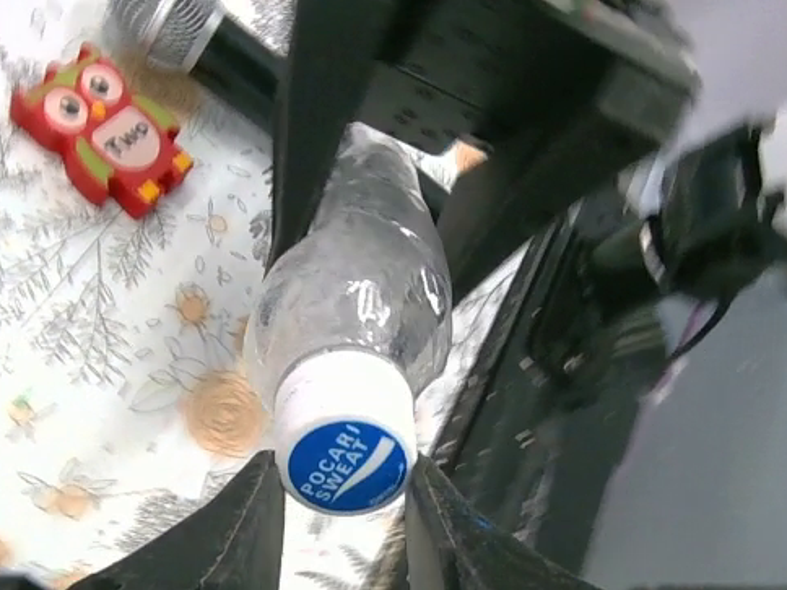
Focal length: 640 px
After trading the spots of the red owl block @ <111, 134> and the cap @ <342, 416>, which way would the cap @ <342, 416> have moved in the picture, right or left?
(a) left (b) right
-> a
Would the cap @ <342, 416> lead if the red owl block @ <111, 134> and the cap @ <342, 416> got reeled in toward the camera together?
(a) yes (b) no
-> a
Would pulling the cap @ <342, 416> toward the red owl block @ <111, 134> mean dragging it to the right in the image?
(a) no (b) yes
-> a
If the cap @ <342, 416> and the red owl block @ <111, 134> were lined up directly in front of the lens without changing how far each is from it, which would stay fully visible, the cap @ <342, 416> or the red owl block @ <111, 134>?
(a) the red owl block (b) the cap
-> b
